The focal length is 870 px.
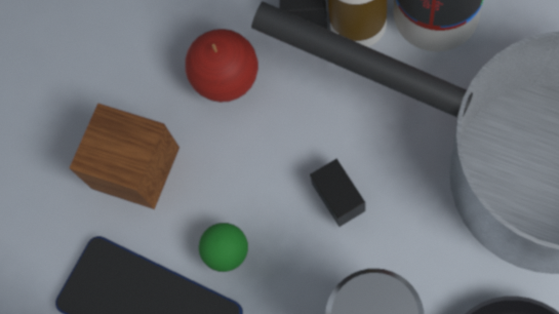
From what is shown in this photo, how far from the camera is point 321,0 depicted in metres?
0.74

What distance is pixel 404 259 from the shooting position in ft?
2.30

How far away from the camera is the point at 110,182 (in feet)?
2.26

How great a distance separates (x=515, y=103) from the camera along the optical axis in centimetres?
73.1

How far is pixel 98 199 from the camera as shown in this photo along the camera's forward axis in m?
0.75

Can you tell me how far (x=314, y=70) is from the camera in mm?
764

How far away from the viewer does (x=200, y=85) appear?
2.377 feet

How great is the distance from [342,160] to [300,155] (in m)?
0.04

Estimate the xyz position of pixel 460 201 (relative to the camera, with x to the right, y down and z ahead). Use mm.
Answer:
(143, 35, 683)

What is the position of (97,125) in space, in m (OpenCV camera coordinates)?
(-0.145, -0.025, 0.705)

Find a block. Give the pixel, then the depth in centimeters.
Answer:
(125, 156), 69.4 centimeters

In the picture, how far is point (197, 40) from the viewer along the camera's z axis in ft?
2.39

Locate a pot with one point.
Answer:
[543,140]
